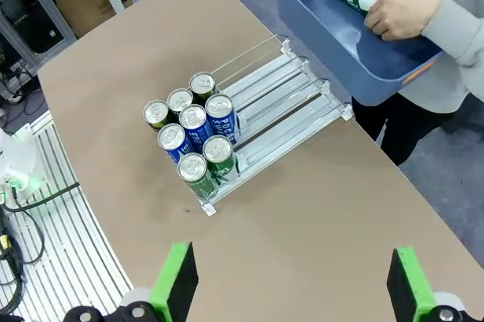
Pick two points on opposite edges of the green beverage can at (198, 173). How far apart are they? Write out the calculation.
Real size: about 4.6 cm
Edge pixels: (188, 184), (207, 166)
Apparent size = sqrt((207 - 188)^2 + (184 - 166)^2) = 26 px
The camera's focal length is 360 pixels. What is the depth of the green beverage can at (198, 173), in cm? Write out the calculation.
Distance from the camera = focal length * real size / apparent size = 360 * 4.6 / 26 = 63.7 cm
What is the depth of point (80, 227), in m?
0.841
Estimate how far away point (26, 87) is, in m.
1.790
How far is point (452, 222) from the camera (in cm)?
162.7
